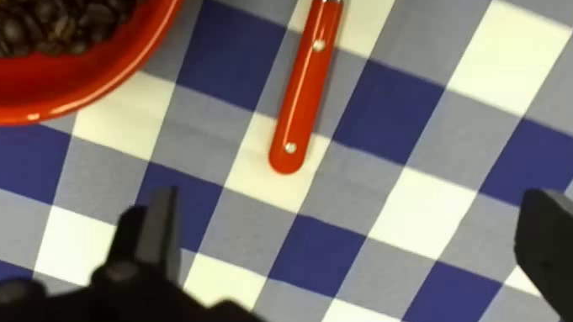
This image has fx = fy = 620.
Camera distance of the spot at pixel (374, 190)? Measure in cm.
32.0 cm.

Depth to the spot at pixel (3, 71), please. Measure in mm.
254 mm.

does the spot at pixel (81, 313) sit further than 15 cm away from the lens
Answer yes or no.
No.

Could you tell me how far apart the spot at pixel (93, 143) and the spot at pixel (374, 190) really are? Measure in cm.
14.4 cm.

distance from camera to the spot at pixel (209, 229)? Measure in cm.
32.7 cm.

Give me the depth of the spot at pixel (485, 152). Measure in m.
0.314 m.

